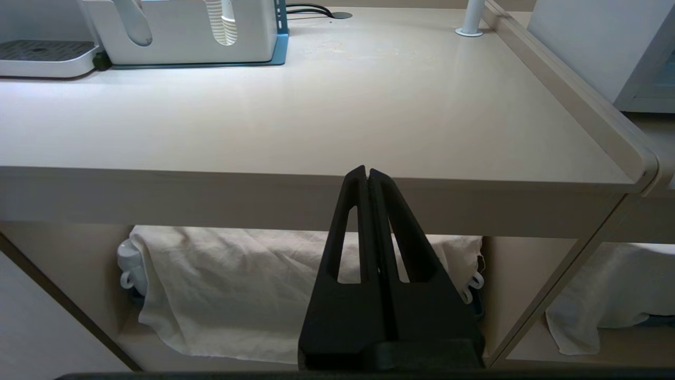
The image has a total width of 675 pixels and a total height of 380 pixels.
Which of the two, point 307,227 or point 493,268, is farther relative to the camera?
point 493,268

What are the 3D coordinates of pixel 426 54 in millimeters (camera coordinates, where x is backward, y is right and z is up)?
(-639, 165, 262)

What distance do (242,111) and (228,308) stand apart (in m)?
0.463

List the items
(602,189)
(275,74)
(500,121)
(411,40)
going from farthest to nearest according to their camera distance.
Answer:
(411,40) > (275,74) > (500,121) > (602,189)

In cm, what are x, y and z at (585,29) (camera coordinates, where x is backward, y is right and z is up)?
(-51.2, 36.9, 24.8)

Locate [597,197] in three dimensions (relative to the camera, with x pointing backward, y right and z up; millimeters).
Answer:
(-392, 296, -2)

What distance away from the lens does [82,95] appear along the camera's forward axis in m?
0.514

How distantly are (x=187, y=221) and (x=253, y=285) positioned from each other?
0.320 meters

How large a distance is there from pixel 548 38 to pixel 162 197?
67.6cm

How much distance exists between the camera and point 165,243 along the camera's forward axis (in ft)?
2.330

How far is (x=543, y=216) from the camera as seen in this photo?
41.2 centimetres

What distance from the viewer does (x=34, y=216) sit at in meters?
0.449

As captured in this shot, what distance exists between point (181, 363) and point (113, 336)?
0.534 feet

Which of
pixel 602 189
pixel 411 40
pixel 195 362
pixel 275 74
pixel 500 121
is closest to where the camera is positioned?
pixel 602 189

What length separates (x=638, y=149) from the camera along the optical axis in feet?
1.225

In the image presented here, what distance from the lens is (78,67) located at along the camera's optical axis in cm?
55.2

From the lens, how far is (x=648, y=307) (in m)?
0.708

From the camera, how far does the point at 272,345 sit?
2.405 ft

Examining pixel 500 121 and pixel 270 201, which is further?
pixel 500 121

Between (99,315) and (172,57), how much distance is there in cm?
53.2

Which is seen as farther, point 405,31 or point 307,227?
point 405,31

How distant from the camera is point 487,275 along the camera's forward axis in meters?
0.725

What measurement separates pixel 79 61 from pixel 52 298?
1.320 feet
